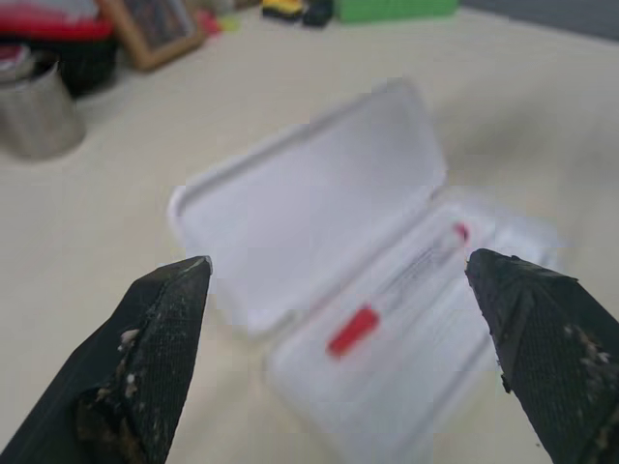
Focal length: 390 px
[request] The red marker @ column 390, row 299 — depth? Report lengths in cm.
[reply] 23.8 centimeters
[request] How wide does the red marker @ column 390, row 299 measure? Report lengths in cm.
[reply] 1.7 centimeters
